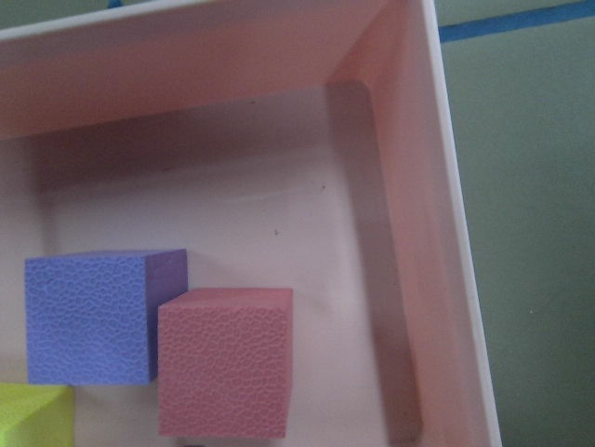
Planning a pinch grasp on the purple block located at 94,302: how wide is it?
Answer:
61 mm
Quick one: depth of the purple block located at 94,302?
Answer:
205 mm
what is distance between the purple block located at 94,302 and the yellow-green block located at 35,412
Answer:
85 mm
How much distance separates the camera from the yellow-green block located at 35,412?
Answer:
233 mm
